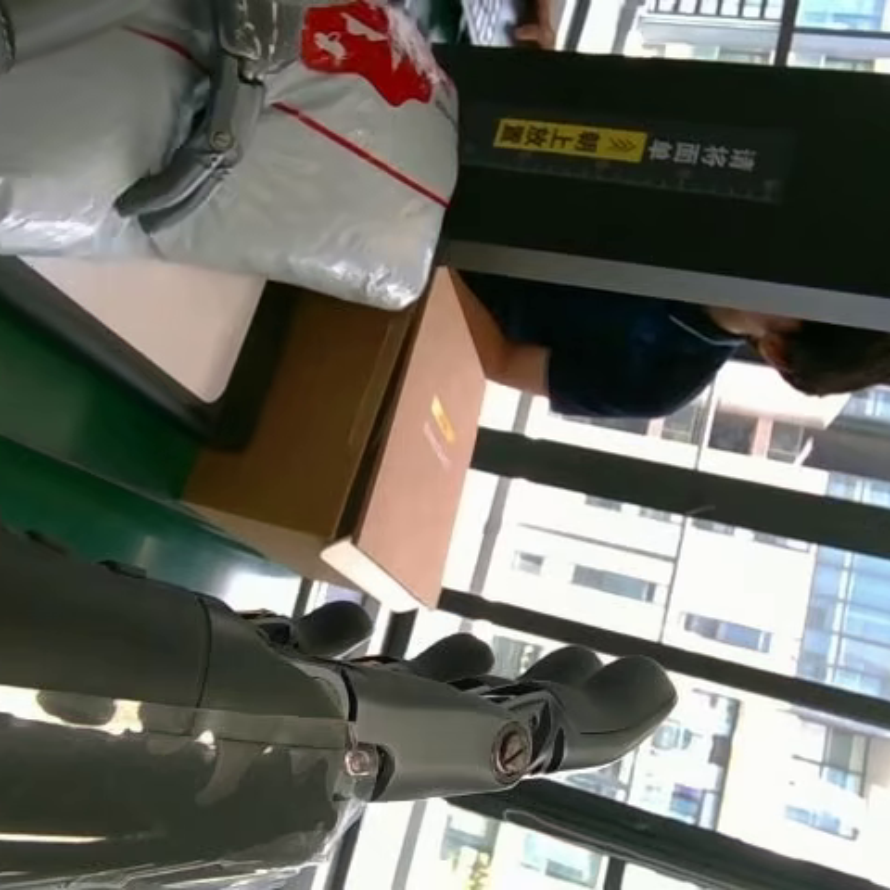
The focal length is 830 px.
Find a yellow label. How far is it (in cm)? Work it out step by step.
Location: (573, 139)
Opposite edges: (498, 132), (644, 148)
Span in the image = sqrt((644 - 498)**2 + (148 - 132)**2) = 147 px
Real span ~ 8.9 cm
Depth = focal length * real span / span in the image = 830 * 8.9 / 147 = 50.3 cm
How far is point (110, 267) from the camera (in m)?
0.385
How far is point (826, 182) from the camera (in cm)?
44.9
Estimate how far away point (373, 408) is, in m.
0.530
